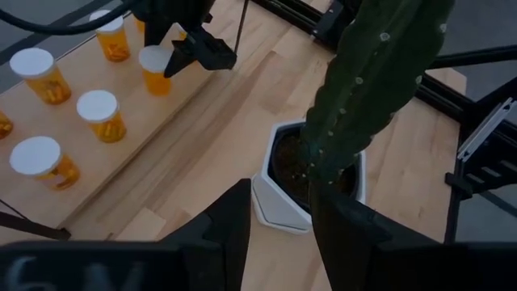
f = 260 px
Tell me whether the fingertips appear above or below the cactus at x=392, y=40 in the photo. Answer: Below
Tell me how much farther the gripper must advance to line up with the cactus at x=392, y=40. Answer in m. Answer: ~0.073 m
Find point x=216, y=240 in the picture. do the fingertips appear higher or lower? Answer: Higher
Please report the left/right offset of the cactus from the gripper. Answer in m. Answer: Right 0.069 m
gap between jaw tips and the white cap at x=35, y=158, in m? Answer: ~0.299 m
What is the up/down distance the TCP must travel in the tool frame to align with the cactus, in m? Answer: Up 0.063 m
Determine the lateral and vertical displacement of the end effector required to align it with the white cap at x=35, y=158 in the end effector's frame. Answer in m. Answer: Left 0.250 m, down 0.049 m
